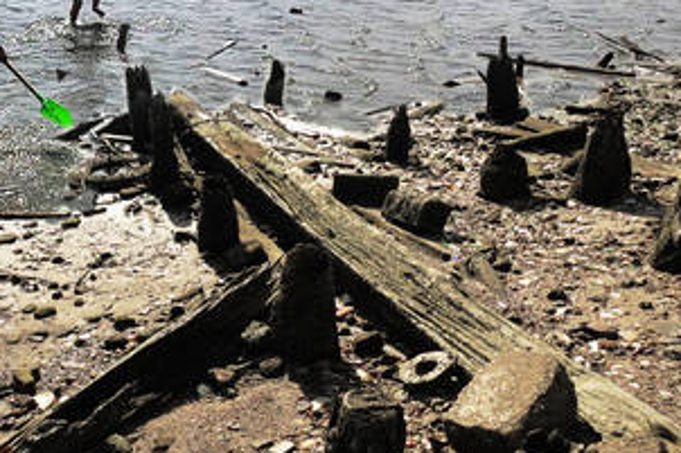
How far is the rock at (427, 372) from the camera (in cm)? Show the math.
Edges: (397, 371), (456, 371)
Real span: about 34.7 cm
Apparent span = 456 - 397 = 59 px
Focal length: about 810 px
Distance from the camera = focal length * real span / apparent span = 810 * 34.7 / 59 = 476.4 cm
